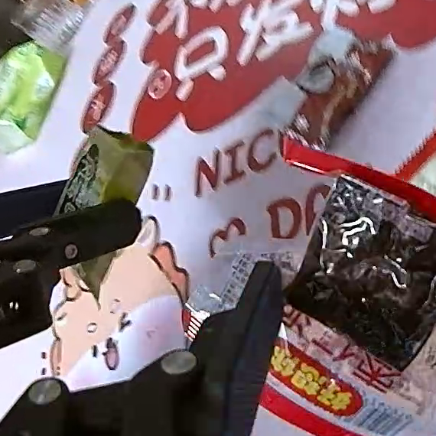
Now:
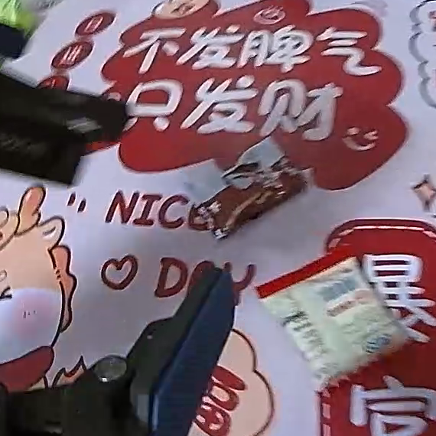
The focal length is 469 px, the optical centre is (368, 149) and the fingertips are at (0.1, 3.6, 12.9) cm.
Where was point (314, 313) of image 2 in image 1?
out of view
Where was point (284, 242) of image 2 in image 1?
[393, 125]
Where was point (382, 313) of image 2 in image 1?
out of view
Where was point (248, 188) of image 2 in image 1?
[331, 87]
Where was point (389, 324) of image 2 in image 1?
out of view
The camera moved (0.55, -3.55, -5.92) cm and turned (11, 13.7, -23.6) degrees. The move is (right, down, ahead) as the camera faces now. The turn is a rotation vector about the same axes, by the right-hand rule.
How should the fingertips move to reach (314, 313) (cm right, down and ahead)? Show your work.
Match in image 1: out of view, so can't triangulate
Estimated depth ≈ 27.6 cm
Right of the camera ≈ -3.3 cm
Down from the camera ≈ 10.1 cm
From the fingertips = (right, down, depth) − fingertips = (-3.3, 10.1, 27.6) − (0.1, 3.6, 12.9) = (-3.4, 6.5, 14.7) cm
Is that point where the fingertips would close? no
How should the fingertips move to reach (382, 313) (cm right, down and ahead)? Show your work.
Match in image 1: out of view, so can't triangulate
Estimated depth ≈ 27.9 cm
Right of the camera ≈ 0.8 cm
Down from the camera ≈ 10.2 cm
From the fingertips = (right, down, depth) − fingertips = (0.8, 10.2, 27.9) − (0.1, 3.6, 12.9) = (0.7, 6.6, 15.0) cm
Is that point where the fingertips would close? no
